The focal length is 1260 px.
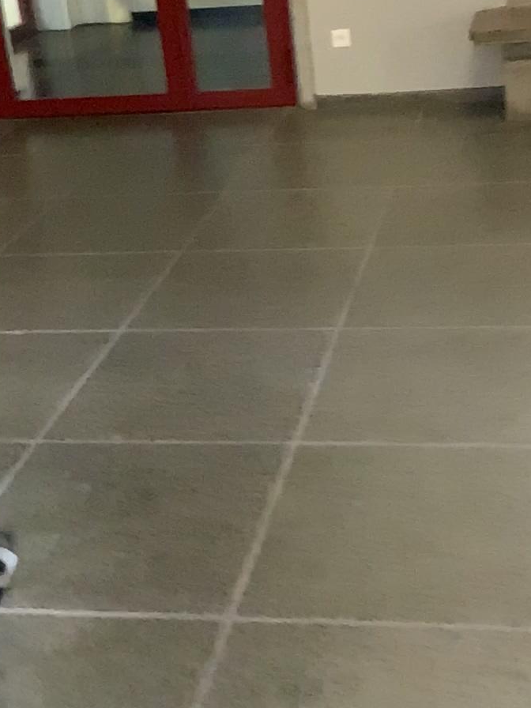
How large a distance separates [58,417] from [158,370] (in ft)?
1.12

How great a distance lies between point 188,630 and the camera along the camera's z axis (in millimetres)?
2551

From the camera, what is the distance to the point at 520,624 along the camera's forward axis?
2.43 m

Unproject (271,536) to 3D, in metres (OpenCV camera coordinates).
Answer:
(0.01, 0.39, 2.81)

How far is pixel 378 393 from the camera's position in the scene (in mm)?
3337

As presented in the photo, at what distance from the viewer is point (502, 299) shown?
3.77 meters

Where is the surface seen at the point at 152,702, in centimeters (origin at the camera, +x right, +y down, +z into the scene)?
(-20, 63, 238)

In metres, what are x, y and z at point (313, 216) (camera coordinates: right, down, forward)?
(0.18, -0.51, 4.63)

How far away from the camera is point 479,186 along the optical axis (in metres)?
4.69

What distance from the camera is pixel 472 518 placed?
2773 mm

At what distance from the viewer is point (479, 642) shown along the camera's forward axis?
7.87 feet

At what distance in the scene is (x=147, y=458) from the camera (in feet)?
10.4

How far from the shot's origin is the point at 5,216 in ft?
16.4
